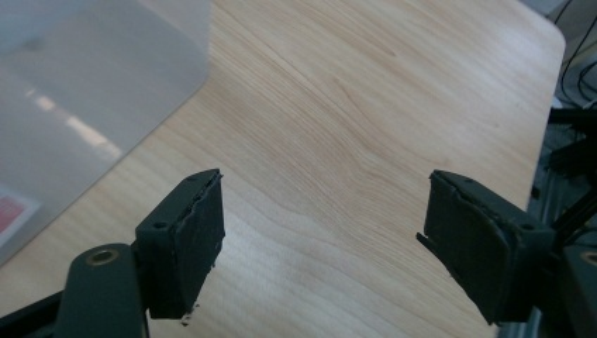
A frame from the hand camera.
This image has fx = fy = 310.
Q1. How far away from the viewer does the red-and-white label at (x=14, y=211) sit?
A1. 13.8 centimeters

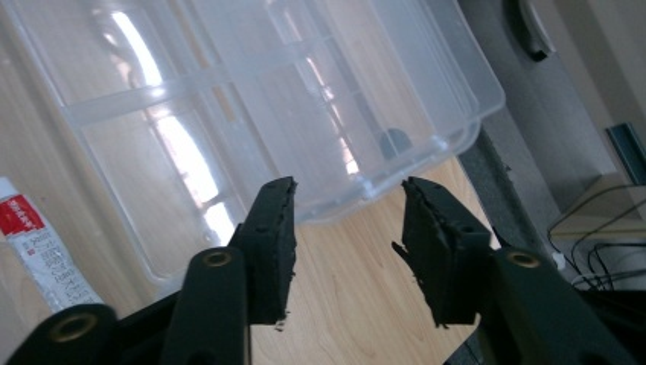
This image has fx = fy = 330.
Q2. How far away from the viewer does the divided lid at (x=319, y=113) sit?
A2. 37.1 centimeters

